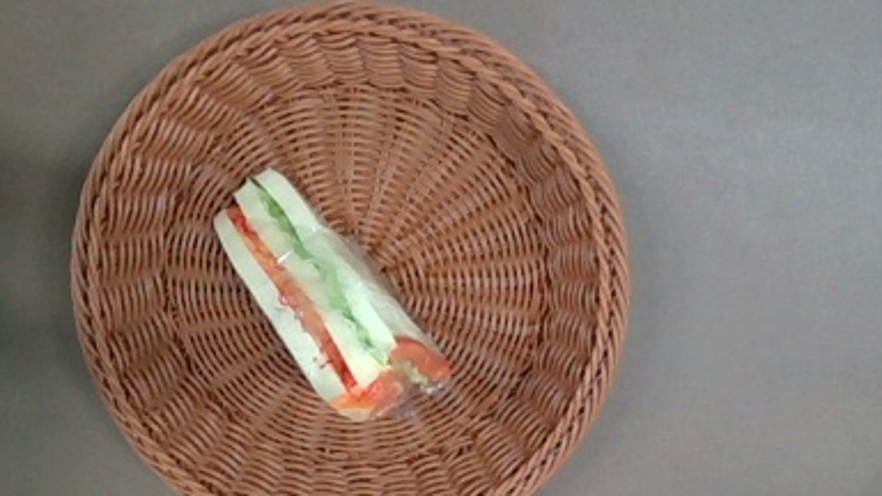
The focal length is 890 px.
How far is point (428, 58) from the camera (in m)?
0.446
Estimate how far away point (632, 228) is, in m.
0.507
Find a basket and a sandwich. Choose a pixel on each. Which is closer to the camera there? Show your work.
Basket: at (513, 189), depth ~ 49.2 cm
Sandwich: at (325, 306), depth ~ 42.2 cm
Depths: 42.2 < 49.2
Closer: sandwich
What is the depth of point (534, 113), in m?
0.439
